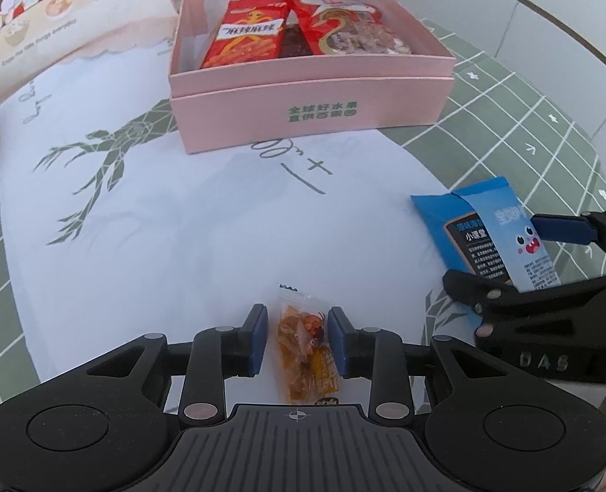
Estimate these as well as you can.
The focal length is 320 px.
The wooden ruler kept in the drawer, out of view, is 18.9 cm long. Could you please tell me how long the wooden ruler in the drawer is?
18.9 cm long
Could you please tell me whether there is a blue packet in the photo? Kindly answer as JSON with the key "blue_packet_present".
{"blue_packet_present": true}
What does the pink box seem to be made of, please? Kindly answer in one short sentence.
The pink box seems to be made of cardboard.
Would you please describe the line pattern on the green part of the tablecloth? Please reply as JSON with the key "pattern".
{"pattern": "white grid lines"}
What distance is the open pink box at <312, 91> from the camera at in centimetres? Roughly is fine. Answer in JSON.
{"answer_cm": 19}
